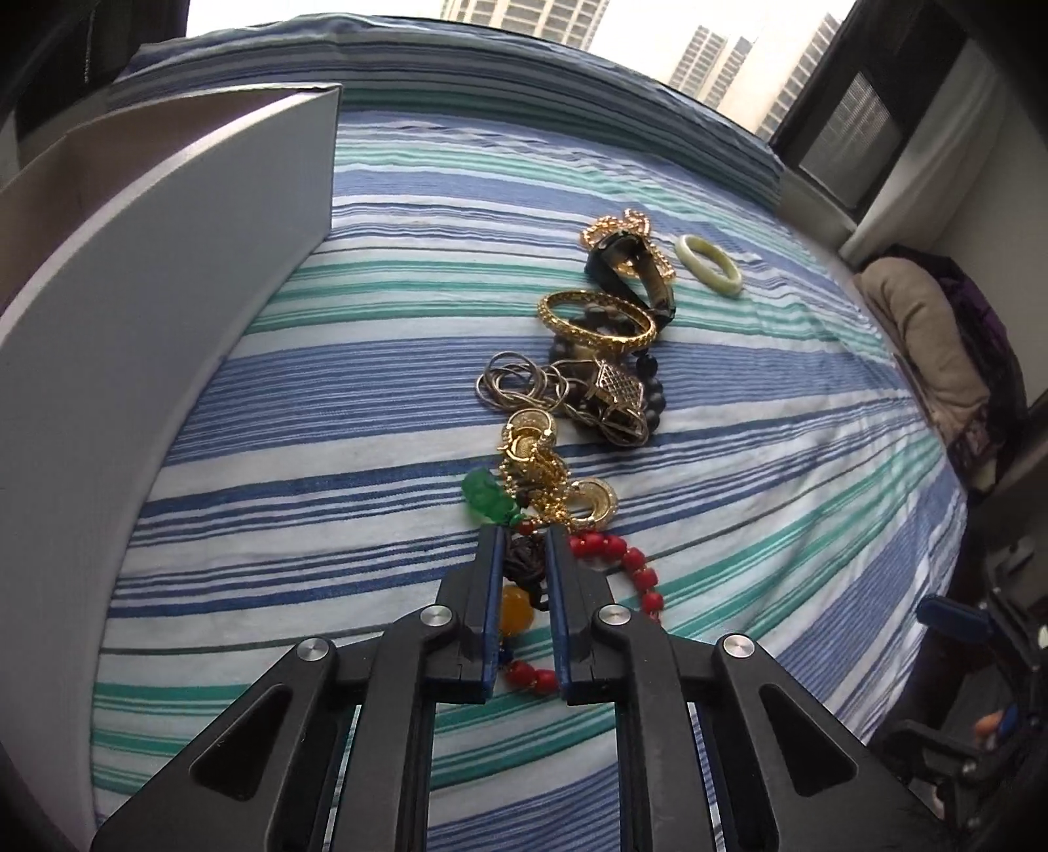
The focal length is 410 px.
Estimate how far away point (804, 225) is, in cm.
74.2
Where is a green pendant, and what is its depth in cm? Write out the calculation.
Pixel: (485, 502)
Edge pixels: (466, 474), (510, 526)
Span in the image = sqrt((510 - 466)^2 + (526 - 474)^2) = 68 px
True span: about 2.6 cm
Depth = focal length * true span / span in the image = 410 * 2.6 / 68 = 15.7 cm
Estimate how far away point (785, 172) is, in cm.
61.8
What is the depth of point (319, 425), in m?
0.15
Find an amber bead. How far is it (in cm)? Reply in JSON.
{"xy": [516, 610], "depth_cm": 12.6}
